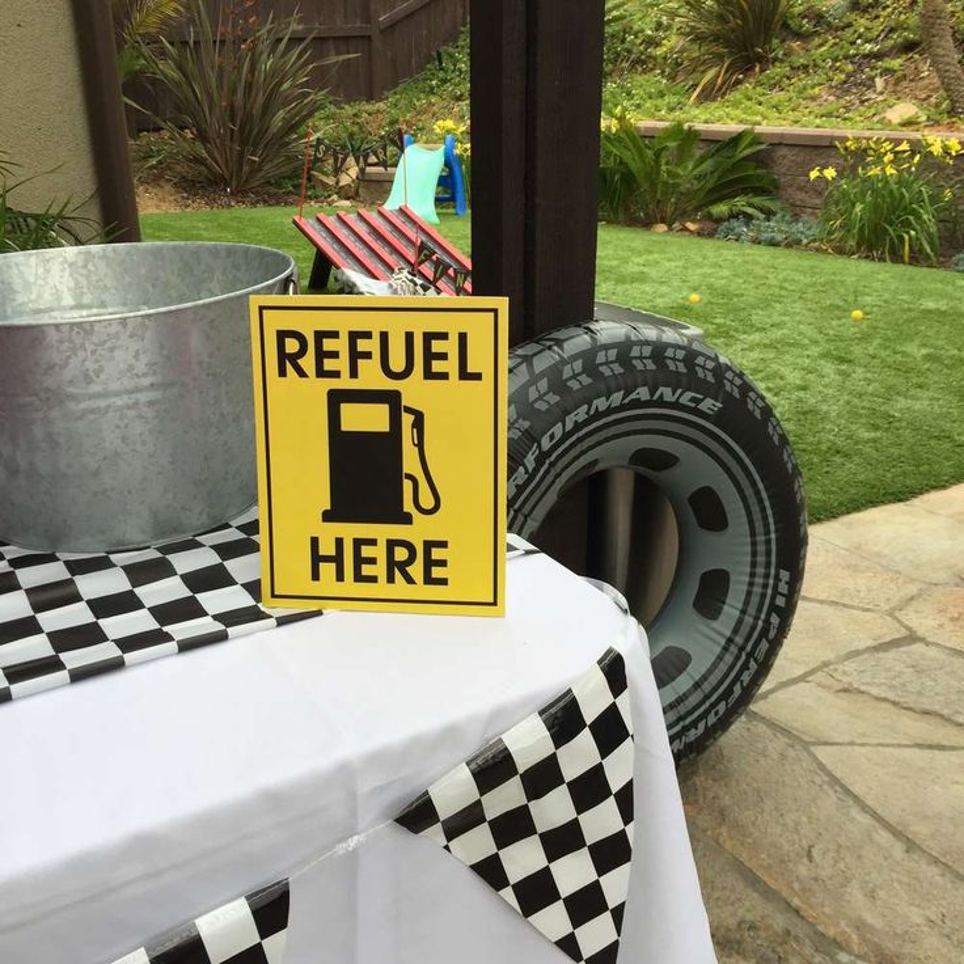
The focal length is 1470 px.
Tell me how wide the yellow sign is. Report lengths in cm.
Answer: 19.5
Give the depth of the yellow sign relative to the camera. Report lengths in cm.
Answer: 117.6
